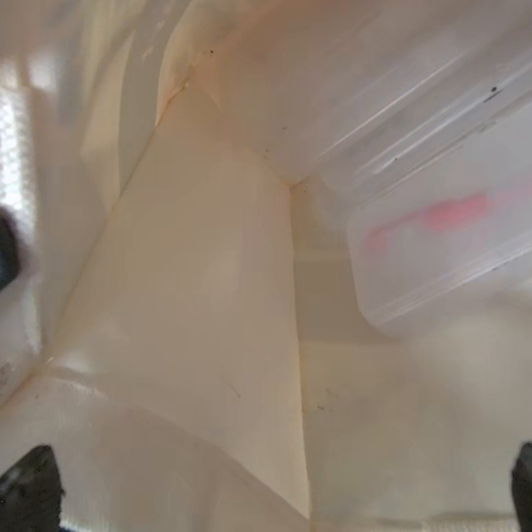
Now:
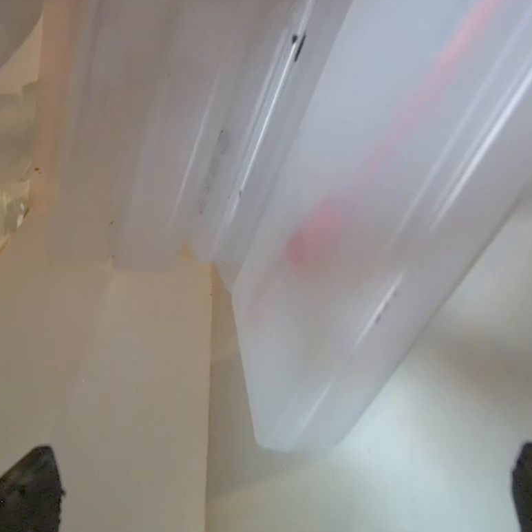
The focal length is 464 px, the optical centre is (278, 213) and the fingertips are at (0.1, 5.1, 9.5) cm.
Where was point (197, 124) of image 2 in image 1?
[390, 100]
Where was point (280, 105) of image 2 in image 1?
[462, 116]
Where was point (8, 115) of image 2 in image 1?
[244, 7]
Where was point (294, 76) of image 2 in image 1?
[484, 103]
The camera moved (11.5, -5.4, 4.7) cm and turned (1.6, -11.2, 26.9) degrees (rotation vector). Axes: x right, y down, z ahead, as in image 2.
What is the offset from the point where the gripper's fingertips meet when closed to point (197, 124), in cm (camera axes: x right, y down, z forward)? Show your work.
Same point in image 1: (390, 100)
Lens distortion: small
Corrected for the turn = (390, 100) rotated by (-1.6, 11.2, -26.9) degrees = (422, 46)
Disparity in x = 422 - 197 = 225 px
Pixels from centre = 422 - 278 = 144 px
Depth = (focal length · move right - pixels from centre · move ahead) / disparity = (464 · 11.5 - 144 · 4.7) / 225 = (5336 - 676.8) / 225 = 4659.2 / 225 = 20.7 cm
Right of the camera ≈ -3.6 cm
Down from the camera ≈ -3.7 cm
From the fingertips = (right, down, depth) - fingertips = (-3.6, -3.7, 20.7) - (0.1, 5.1, 9.5) = (-3.7, -8.8, 11.2) cm
Is that point where the fingertips would close? no
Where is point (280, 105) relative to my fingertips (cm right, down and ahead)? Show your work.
Same point in image 1: (462, 116)
Lens distortion: small
Corrected for the turn = (462, 116) rotated by (-1.6, 11.2, -26.9) degrees = (502, 20)
Disparity in x = 502 - 280 = 222 px
Pixels from centre = 502 - 278 = 224 px
Depth = (focal length · move right - pixels from centre · move ahead) / disparity = (464 · 11.5 - 224 · 4.7) / 222 = (5336 - 1052.8) / 222 = 4283.2 / 222 = 19.3 cm
Right of the camera ≈ 0.1 cm
Down from the camera ≈ -4.2 cm
From the fingertips = (right, down, depth) - fingertips = (0.1, -4.2, 19.3) - (0.1, 5.1, 9.5) = (0.0, -9.3, 9.8) cm
Is that point where the fingertips would close? no
